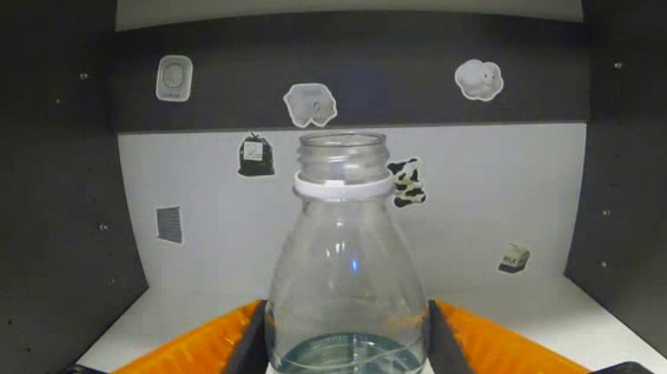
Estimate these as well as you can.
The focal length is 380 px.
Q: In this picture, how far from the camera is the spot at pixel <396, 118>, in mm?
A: The spot at pixel <396, 118> sits about 315 mm away.
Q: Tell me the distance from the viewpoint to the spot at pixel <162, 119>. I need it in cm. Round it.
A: Roughly 32 cm from the viewpoint.
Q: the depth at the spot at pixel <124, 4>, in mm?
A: Its depth is about 293 mm.
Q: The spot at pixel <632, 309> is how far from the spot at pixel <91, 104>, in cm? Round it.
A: About 52 cm, straight-line.
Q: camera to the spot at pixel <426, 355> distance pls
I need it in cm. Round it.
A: About 13 cm.
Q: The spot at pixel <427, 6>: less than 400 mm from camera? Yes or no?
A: yes
